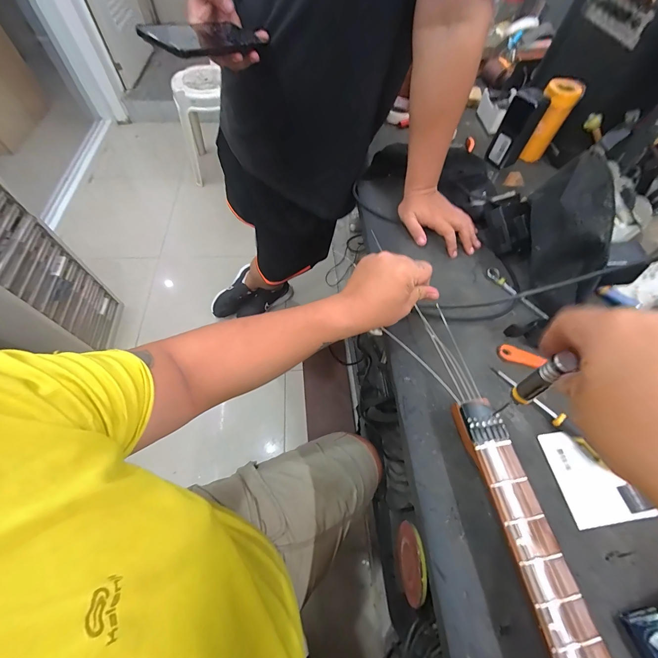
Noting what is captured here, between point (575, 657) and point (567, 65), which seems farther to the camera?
point (567, 65)

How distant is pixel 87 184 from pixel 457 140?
6.830 feet

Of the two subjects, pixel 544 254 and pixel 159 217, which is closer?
pixel 544 254

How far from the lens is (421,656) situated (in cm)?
54.9

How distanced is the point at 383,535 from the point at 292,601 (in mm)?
329

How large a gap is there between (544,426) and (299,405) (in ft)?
3.05

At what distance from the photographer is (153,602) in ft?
0.64

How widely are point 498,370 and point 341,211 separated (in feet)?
1.58

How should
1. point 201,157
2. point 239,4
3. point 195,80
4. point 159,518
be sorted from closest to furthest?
point 159,518 → point 239,4 → point 195,80 → point 201,157

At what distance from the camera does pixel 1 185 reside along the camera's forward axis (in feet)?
2.72

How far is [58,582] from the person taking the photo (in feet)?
0.53

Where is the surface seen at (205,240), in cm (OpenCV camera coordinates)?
(-70.6, -50.8, 174.8)

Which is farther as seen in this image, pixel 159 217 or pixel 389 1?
pixel 159 217

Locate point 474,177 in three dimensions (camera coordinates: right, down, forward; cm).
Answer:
(28.0, -29.2, 58.8)

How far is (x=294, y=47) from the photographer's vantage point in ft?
1.44

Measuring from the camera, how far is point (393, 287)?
36.3 cm

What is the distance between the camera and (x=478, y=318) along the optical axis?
0.47 metres

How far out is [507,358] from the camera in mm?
440

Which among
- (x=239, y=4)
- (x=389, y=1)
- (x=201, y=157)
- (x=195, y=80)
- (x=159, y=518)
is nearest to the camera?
(x=159, y=518)

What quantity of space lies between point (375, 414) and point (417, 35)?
27.11 inches

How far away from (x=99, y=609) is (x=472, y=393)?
40.3cm

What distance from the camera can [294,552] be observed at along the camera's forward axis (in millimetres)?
480

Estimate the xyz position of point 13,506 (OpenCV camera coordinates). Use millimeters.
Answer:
(-172, 97, 166)
